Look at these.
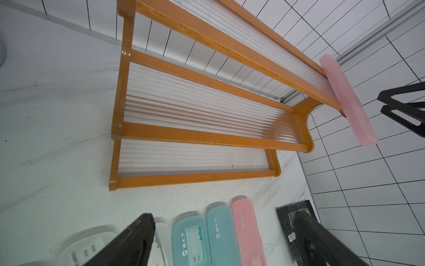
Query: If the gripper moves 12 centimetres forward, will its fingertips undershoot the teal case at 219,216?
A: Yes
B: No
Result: A
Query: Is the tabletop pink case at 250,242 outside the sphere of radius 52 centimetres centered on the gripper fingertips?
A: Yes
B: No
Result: B
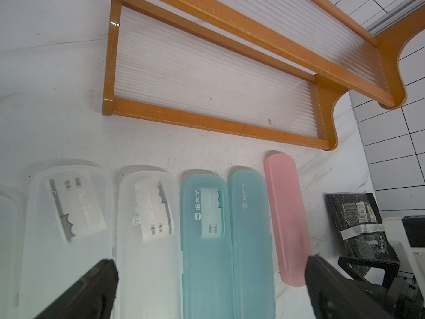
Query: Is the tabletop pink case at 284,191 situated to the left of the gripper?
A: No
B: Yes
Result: A
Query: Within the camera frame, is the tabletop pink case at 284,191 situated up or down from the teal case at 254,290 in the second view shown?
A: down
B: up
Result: B
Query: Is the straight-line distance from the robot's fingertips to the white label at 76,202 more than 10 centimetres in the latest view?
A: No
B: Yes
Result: B
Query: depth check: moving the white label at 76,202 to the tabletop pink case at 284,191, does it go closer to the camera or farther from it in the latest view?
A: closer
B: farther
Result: B
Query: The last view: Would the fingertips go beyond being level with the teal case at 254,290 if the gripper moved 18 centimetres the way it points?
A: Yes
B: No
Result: A
